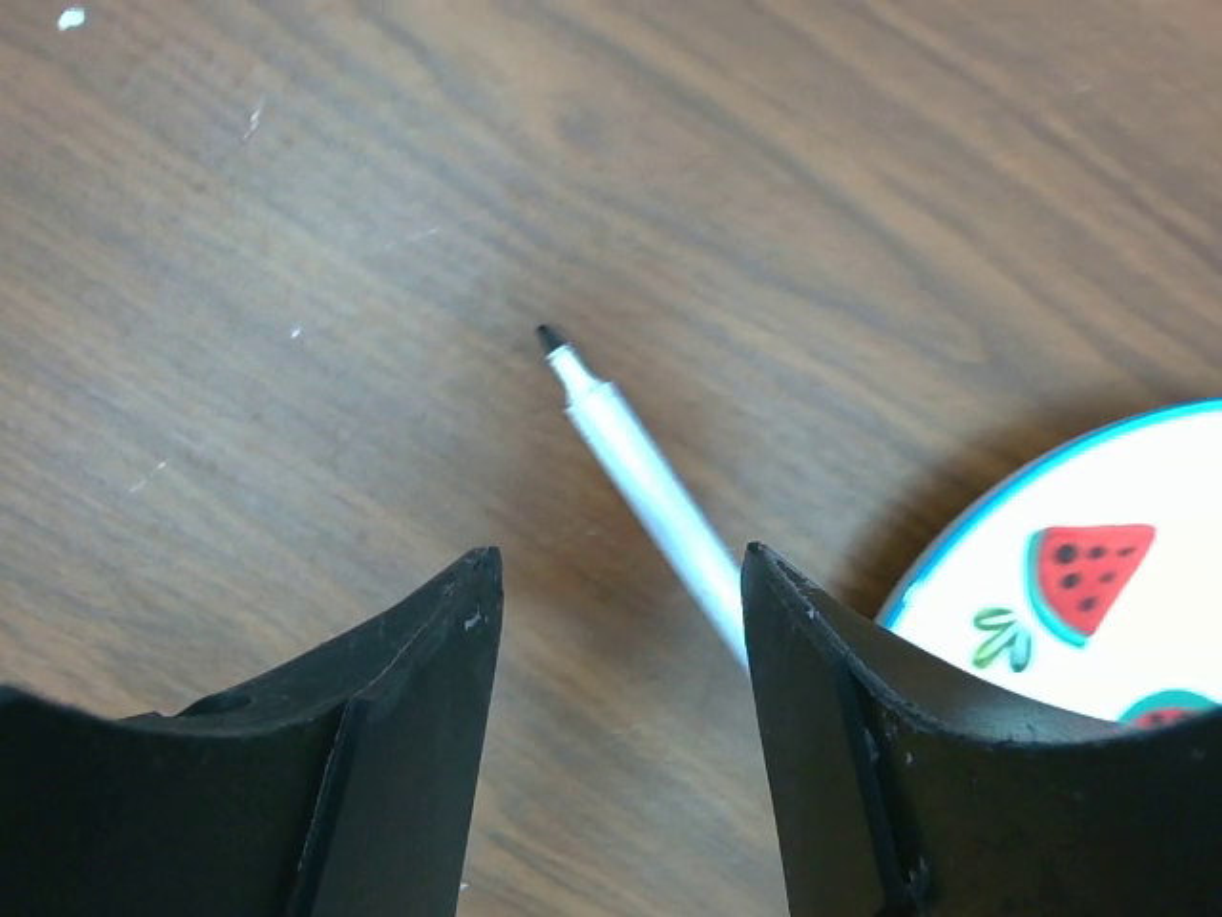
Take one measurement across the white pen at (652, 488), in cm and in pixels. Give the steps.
True span ~ 1.3 cm
Edge pixels: (630, 504), (674, 474)
Span in pixels = sqrt((674 - 630)**2 + (504 - 474)**2) = 53 px
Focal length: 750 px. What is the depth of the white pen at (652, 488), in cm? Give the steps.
Depth = focal length * true span / span in pixels = 750 * 1.3 / 53 = 18.4 cm
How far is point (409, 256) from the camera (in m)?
0.18
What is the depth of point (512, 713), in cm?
19.8
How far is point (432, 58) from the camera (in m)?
0.18
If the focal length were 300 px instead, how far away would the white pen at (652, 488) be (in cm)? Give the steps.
Depth = focal length * true span / span in pixels = 300 * 1.3 / 53 = 7.4 cm
